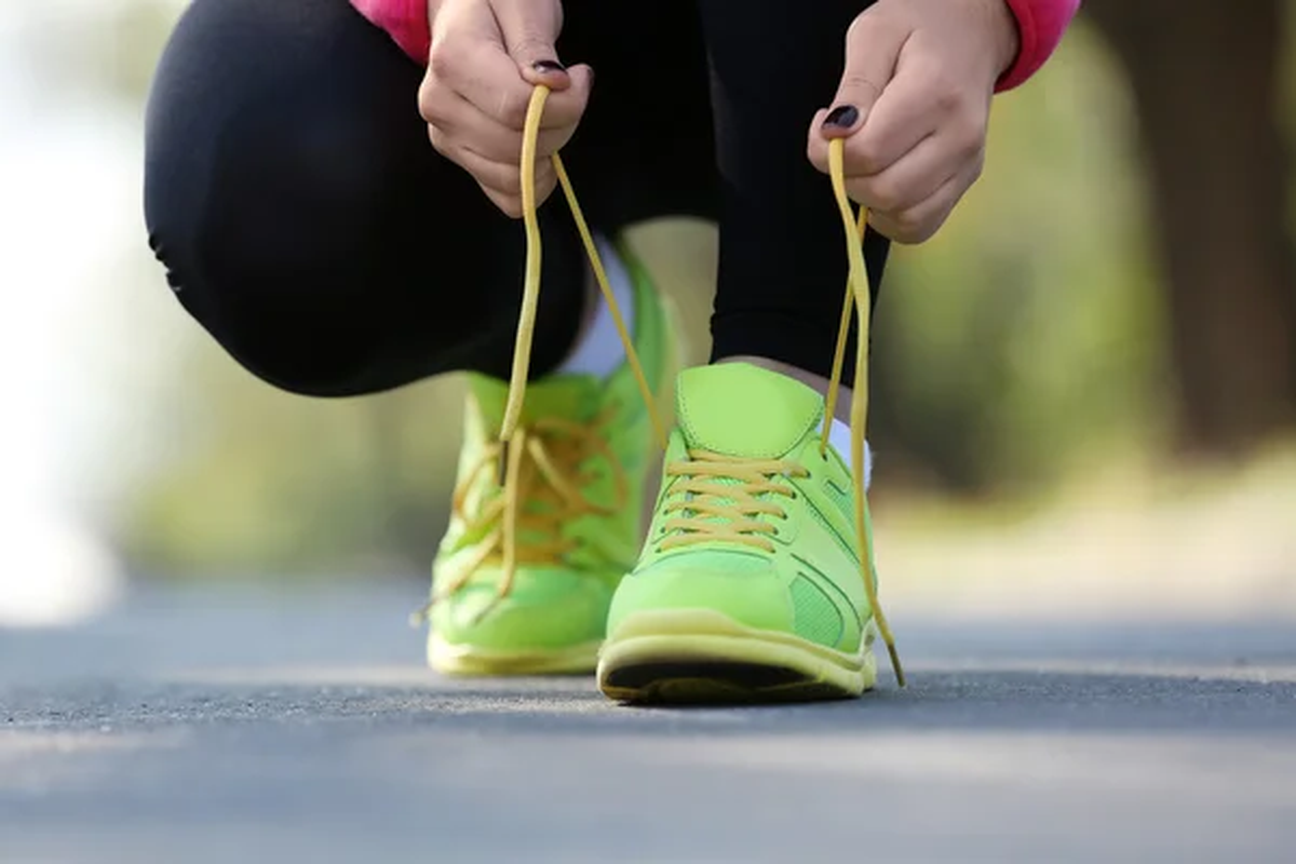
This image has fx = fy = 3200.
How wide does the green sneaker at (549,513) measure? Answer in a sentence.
It measures about 0.09 m.
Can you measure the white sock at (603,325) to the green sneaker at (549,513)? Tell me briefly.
Estimated: 0.10 m.
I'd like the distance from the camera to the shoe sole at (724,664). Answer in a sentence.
The shoe sole at (724,664) sits about 1.16 m away.
